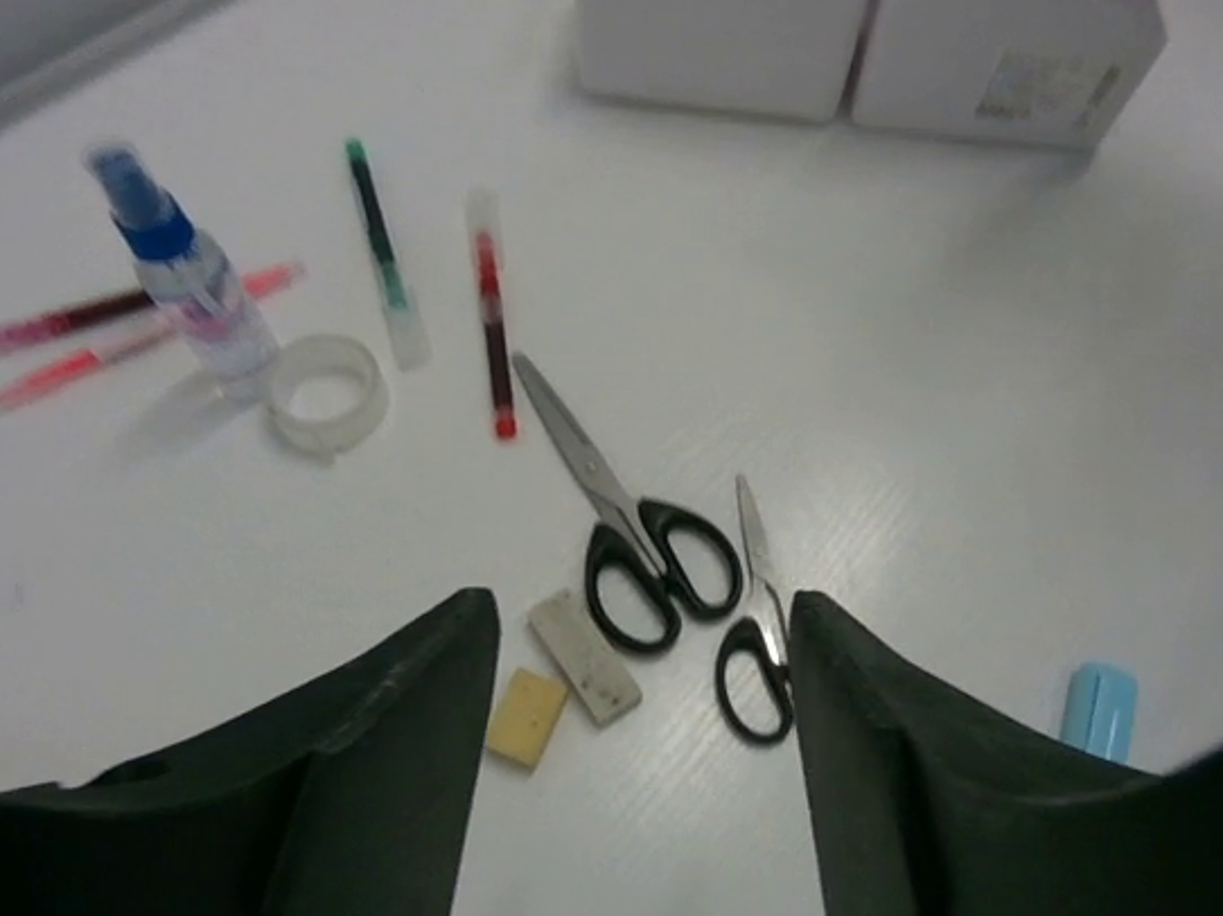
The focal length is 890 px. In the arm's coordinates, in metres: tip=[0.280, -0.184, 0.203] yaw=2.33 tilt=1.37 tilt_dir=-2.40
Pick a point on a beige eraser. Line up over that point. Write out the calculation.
Beige eraser: pixel (524, 718)
Where the gripper would land: (641, 805)
Offset right in the image ≈ -0.043 m
Offset up in the image ≈ 0.030 m
Image right, in the arm's axes = (cos(yaw), sin(yaw)) = (cos(2.33), sin(2.33)) = (-0.688, 0.725)
Image up, in the arm's axes = (-sin(yaw), cos(yaw)) = (-0.725, -0.688)
Move = offset right · image right + offset up · image up = -0.043 · (-0.688, 0.725) + 0.030 · (-0.725, -0.688) = (0.008, -0.052) m
Target = tip + move = (0.280, -0.184) + (0.008, -0.052) = (0.288, -0.236) m
Length of the move = √(0.008² + (-0.052)²) = 0.053 m
Lined up before the move (within 0.02 m)? 0.053 ≥ 0.02, so no
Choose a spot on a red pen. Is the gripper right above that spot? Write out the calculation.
Red pen: pixel (484, 238)
Where the gripper would land: (641, 805)
Offset right in the image ≈ -0.081 m
Offset up in the image ≈ 0.267 m
Image right, in the arm's axes = (cos(yaw), sin(yaw)) = (cos(2.33), sin(2.33)) = (-0.688, 0.725)
Image up, in the arm's axes = (-sin(yaw), cos(yaw)) = (-0.725, -0.688)
Move = offset right · image right + offset up · image up = -0.081 · (-0.688, 0.725) + 0.267 · (-0.725, -0.688) = (-0.138, -0.242) m
Target = tip + move = (0.280, -0.184) + (-0.138, -0.242) = (0.142, -0.426) m
Length of the move = √((-0.138)² + (-0.242)²) = 0.279 m
Lined up (within 0.02 m)? 0.279 ≥ 0.02, so no
